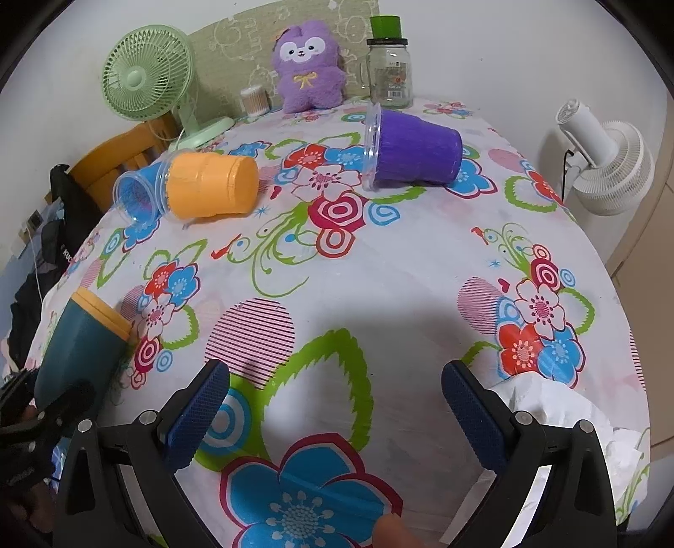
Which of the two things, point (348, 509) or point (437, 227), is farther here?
point (437, 227)

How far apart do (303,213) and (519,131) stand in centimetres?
66.4

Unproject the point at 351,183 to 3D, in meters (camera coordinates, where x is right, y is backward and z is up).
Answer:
(0.016, -0.226, 0.097)

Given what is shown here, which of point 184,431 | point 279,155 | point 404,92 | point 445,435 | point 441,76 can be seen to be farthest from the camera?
point 441,76

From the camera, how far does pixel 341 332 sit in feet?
0.45

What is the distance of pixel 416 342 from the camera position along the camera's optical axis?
128 mm

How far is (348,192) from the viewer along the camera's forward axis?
0.710 ft

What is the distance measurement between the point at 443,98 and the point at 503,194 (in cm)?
40.9

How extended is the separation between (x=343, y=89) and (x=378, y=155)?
43.6 centimetres

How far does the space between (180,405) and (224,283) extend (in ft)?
0.38

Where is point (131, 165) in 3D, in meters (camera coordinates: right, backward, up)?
(-0.653, -0.570, 0.393)

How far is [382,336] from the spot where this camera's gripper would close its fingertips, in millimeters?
27

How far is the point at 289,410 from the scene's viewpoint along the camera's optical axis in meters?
0.12

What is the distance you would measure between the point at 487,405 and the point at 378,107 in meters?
0.20

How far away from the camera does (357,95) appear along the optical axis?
18.33 inches

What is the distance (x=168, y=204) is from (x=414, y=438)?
25.4 cm

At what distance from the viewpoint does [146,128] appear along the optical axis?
46.9 cm

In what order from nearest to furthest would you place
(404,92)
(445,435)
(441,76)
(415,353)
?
1. (445,435)
2. (415,353)
3. (404,92)
4. (441,76)

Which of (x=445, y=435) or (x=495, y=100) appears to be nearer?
(x=445, y=435)

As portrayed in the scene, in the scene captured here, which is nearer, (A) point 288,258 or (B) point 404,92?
(A) point 288,258

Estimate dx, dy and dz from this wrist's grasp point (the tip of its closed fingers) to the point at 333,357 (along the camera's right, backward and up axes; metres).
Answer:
(-0.002, -0.001, 0.001)

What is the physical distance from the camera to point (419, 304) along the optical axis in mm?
141

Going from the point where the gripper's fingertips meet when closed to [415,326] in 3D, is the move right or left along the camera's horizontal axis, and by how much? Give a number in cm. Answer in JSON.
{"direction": "right", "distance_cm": 4.2}

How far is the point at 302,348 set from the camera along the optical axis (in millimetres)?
136

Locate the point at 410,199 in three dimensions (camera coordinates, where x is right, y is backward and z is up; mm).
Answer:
(63, -199, 73)

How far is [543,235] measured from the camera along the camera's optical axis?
157mm

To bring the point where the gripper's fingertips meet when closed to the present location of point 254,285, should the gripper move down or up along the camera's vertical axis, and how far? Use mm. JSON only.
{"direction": "up", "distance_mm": 38}
